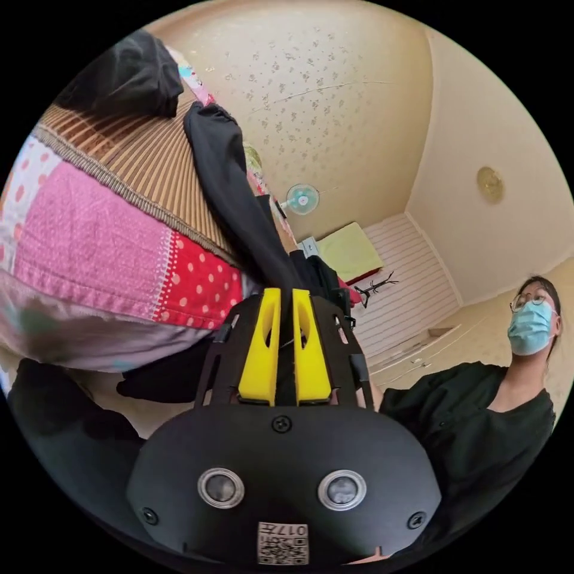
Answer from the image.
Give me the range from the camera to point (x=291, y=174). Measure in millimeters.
~2132 mm
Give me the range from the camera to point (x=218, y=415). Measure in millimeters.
~47 mm
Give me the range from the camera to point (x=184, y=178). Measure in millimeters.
~225 mm
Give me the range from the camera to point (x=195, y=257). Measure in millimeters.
~207 mm
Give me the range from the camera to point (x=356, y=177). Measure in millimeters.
~2340 mm
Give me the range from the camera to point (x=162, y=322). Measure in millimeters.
~171 mm
